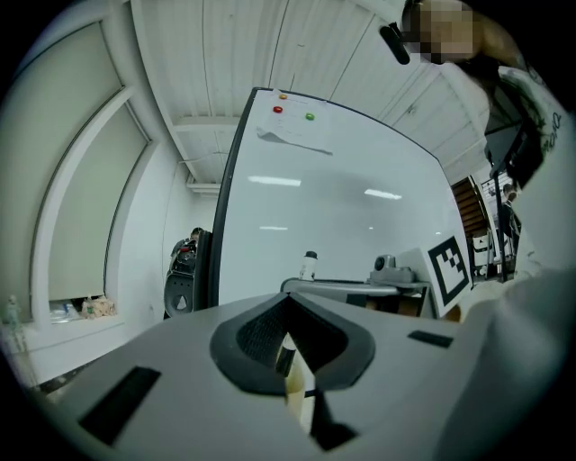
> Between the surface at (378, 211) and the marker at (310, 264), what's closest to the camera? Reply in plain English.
The marker at (310, 264) is closer.
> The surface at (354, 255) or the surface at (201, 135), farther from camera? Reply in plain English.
Looks like the surface at (201, 135).
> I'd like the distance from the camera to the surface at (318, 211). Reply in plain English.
Somewhere near 10.3 in.
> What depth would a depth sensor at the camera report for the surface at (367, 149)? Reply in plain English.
It's roughly 14.3 in from the lens.
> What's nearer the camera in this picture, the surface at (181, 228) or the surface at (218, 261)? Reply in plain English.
It's the surface at (218, 261).
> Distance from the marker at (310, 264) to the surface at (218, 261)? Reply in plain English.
About 5.9 in.
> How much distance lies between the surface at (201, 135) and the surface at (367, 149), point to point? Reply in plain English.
82.2 in or so.
